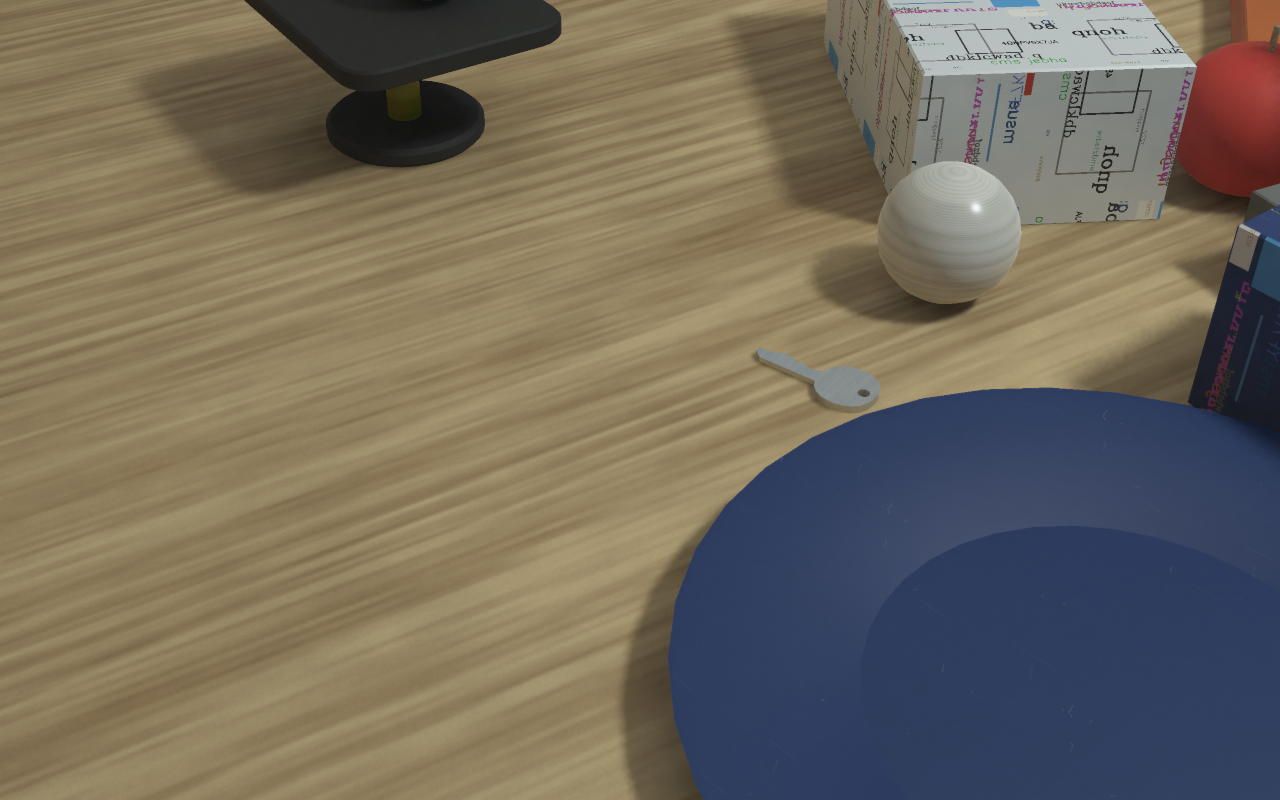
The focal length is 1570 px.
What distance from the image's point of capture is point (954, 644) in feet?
1.370

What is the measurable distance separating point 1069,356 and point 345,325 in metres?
0.246

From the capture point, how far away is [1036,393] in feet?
1.589

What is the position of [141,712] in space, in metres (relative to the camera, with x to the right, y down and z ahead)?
(-0.128, 0.080, 0.402)

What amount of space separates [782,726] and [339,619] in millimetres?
126

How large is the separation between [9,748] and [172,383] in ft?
0.495

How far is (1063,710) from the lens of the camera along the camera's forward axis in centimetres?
40.0

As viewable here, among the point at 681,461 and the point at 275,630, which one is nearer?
the point at 275,630

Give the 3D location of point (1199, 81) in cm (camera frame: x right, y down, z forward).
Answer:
(21.0, -12.0, 59.0)

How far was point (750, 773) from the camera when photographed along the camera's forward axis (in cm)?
37.1

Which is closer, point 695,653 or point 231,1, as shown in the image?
point 695,653

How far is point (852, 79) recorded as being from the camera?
66.1cm

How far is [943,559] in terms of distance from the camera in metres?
0.444

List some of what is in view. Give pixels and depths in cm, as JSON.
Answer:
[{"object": "key", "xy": [830, 382], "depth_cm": 51.0}, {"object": "ball", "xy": [949, 232], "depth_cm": 51.9}]

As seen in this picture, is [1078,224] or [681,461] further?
[1078,224]

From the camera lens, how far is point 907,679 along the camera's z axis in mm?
408

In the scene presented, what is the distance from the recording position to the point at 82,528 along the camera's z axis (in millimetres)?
456

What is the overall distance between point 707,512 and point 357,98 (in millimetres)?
283
